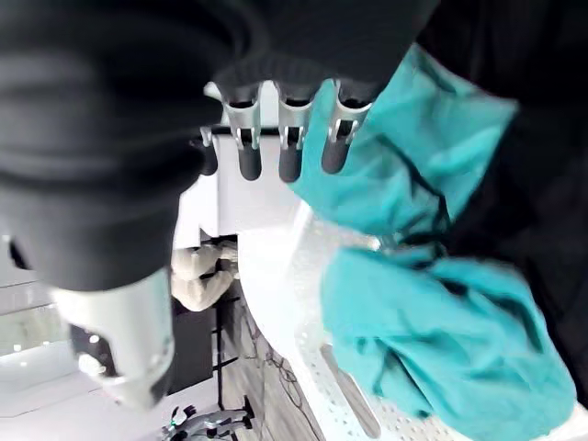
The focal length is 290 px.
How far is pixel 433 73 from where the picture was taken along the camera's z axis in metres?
0.229

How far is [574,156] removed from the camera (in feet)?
0.613

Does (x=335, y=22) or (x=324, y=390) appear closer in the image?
(x=335, y=22)

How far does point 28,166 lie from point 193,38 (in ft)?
0.173

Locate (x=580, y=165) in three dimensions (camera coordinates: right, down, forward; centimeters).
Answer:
(18.9, -4.6, 18.5)

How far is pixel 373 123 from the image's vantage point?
0.250 metres

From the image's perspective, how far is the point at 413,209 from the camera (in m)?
0.250

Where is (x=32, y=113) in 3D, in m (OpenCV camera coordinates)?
(-0.057, -0.028, 0.065)

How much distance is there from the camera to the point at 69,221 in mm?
82

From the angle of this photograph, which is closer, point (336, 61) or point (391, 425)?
point (336, 61)

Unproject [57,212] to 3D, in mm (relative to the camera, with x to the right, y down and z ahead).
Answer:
(-63, -7, 79)

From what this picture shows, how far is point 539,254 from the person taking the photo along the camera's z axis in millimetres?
211

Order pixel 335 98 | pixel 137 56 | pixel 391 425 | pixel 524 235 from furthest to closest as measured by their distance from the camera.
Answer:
pixel 391 425 → pixel 524 235 → pixel 335 98 → pixel 137 56

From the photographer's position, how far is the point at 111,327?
13.0cm

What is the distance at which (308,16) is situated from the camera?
7.3cm

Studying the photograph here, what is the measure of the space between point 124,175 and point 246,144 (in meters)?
0.115

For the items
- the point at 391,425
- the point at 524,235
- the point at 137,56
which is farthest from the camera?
the point at 391,425

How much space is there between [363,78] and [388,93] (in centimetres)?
17.0

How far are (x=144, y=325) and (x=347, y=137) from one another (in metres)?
0.140

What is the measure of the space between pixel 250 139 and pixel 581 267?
0.781 ft

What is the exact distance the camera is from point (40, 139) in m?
0.068

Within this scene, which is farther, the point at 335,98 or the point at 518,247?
the point at 518,247

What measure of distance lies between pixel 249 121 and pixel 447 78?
0.560ft
